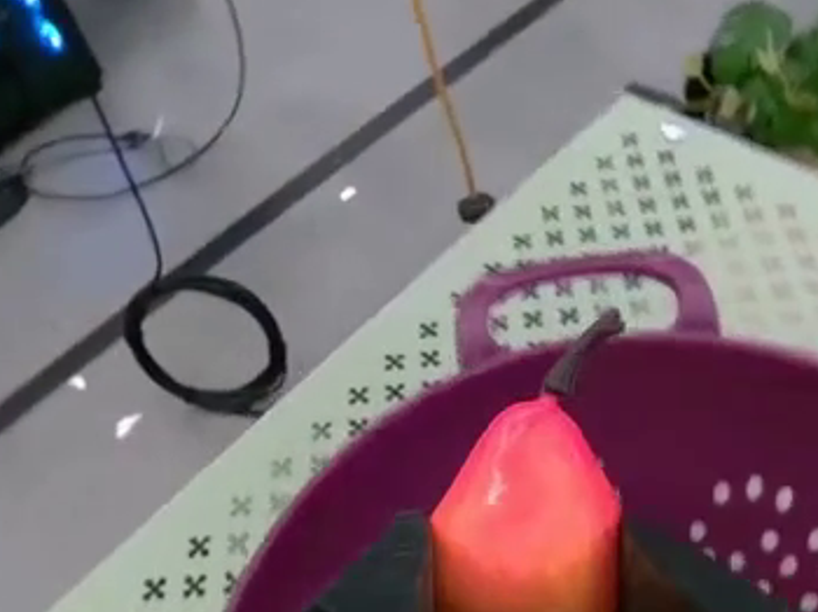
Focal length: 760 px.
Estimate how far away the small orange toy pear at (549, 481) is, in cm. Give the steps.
Actual span: about 2.2 cm
Endpoints: (455, 480), (609, 483)
Span in pixels = sqrt((609 - 455)^2 + (483 - 480)^2) = 154 px
Depth = focal length * actual span / span in pixels = 760 * 2.2 / 154 = 10.9 cm
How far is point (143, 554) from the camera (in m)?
0.211
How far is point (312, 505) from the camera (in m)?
0.139
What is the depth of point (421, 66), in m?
1.938
